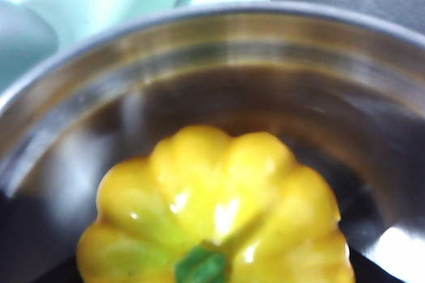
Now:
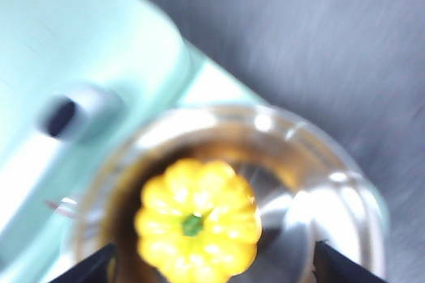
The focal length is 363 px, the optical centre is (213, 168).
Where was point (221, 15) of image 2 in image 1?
out of view
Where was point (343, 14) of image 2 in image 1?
out of view
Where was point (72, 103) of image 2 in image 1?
out of view
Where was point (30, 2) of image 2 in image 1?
out of view
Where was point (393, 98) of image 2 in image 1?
out of view
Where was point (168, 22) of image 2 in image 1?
out of view
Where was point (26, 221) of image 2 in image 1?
out of view
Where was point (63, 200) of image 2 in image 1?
out of view
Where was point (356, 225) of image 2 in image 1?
out of view
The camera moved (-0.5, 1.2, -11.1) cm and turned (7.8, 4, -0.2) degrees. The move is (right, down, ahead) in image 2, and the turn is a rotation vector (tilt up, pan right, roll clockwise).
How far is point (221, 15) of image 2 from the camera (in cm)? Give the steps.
Same point in image 1: out of view, so can't triangulate
Depth ~ 32.9 cm
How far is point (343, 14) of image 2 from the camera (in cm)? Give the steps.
Same point in image 1: out of view, so can't triangulate
Depth ~ 32.4 cm
